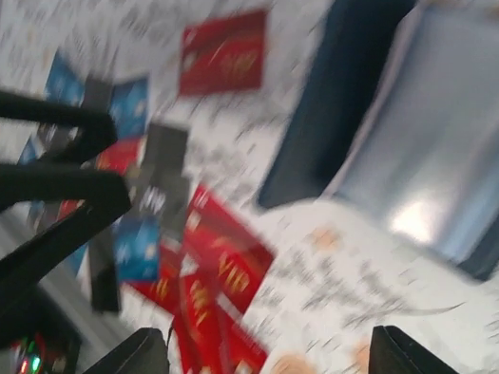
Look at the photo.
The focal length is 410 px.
**Question:** If the wrist rolled 180 degrees so the camera is upside down, would the red VIP card at x=225, y=42 show up to the left or right of the blue VIP card at x=136, y=233?
(A) left
(B) right
**Answer:** (A)

**Question:** In an unmirrored copy of the camera image, which side of the blue VIP card at x=136, y=233 would the red VIP card at x=225, y=42 appear on: right or left?
(A) left
(B) right
**Answer:** (B)

